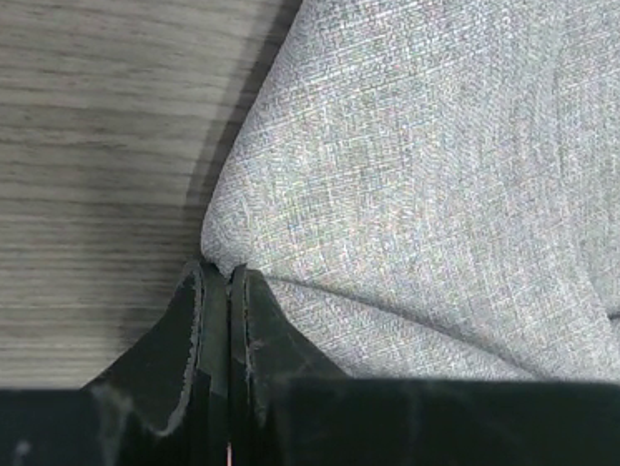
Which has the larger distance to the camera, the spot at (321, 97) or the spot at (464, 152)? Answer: the spot at (464, 152)
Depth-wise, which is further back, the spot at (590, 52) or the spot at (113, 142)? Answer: the spot at (590, 52)
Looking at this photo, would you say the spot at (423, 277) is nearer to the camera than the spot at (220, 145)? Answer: no
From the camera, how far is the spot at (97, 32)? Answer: 12.4 cm
